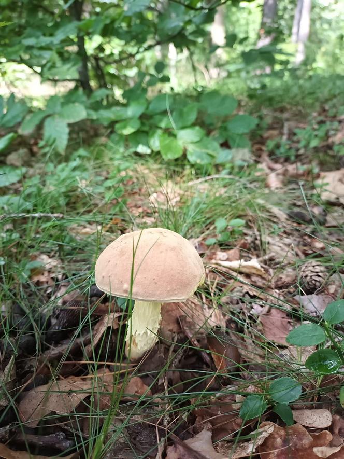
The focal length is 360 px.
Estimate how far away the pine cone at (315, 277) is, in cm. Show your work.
Edge pixels: (312, 260), (312, 293)
Real size ≈ 3.1 cm
Size in pixels = 293 - 260 = 33 px
Depth = focal length * real size / size in pixels = 360 * 3.1 / 33 = 33.8 cm
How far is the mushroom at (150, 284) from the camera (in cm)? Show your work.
Edge pixels: (199, 254), (125, 353)
Real size ≈ 7.9 cm
Size in pixels = sqrt((199 - 125)^2 + (353 - 254)^2) = 124 px
Depth = focal length * real size / size in pixels = 360 * 7.9 / 124 = 22.9 cm
